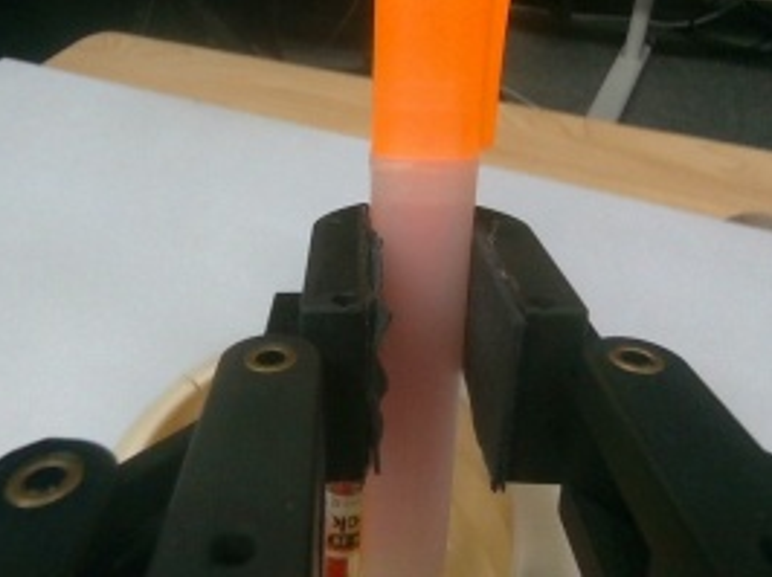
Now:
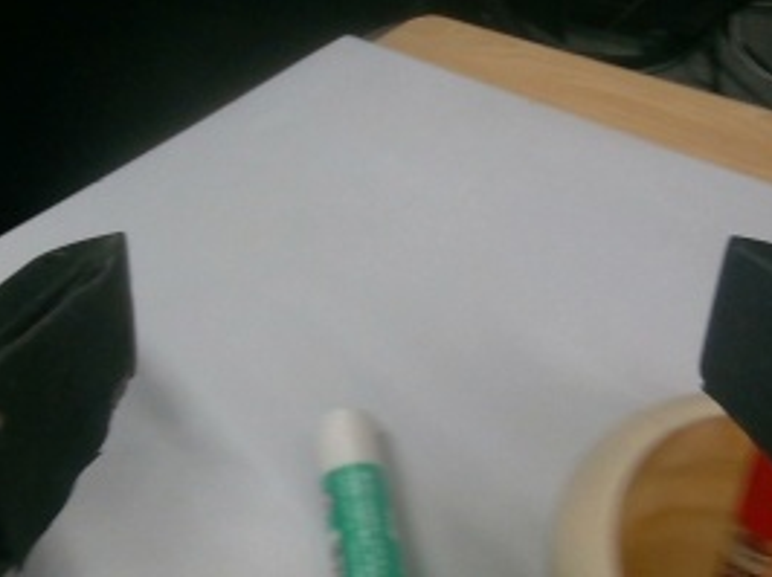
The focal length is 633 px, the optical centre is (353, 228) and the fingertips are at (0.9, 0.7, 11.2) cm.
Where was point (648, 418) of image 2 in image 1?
[184, 383]
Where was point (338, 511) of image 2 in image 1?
out of view
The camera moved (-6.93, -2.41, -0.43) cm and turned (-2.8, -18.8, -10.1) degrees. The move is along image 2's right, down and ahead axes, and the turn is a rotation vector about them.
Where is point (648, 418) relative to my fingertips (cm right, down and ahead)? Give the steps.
Same point in image 1: (184, 383)
Lens distortion: small
Corrected for the turn = (184, 383) rotated by (2.8, 18.8, 10.1) degrees = (375, 333)
Shift in x = 375 - 648 = -273 px
Pixels from centre = 375 - 353 = 22 px
Depth = (focal length * move right - pixels from centre * move ahead) / shift = (633 * (-6.93) - 22 * (-0.43)) / (-273) = (-4386.69 - (-9.46)) / (-273) = -4377.23 / (-273) = 16.0 cm
Right of the camera = (x - centre x) * depth / focal length = (648 - 353) * 16.0 / 633 = 7.5 cm
Down from the camera = (y - centre y) * depth / focal length = (418 - 228) * 16.0 / 633 = 4.8 cm
From the fingertips = (right, down, depth) - fingertips = (7.5, 4.8, 16.0) - (0.9, 0.7, 11.2) = (6.6, 4.1, 4.8) cm
Would the fingertips close on that exact spot? no
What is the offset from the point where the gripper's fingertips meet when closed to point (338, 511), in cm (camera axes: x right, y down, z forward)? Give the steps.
Same point in image 1: out of view, so can't triangulate
Depth ≈ 23.3 cm
Right of the camera = (x - centre x) * depth / focal length = (338 - 353) * 23.3 / 633 = -0.6 cm
Down from the camera = (y - centre y) * depth / focal length = (511 - 228) * 23.3 / 633 = 10.4 cm
From the fingertips = (right, down, depth) - fingertips = (-0.6, 10.4, 23.3) - (0.9, 0.7, 11.2) = (-1.5, 9.7, 12.1) cm
Would the fingertips close on that exact spot? no
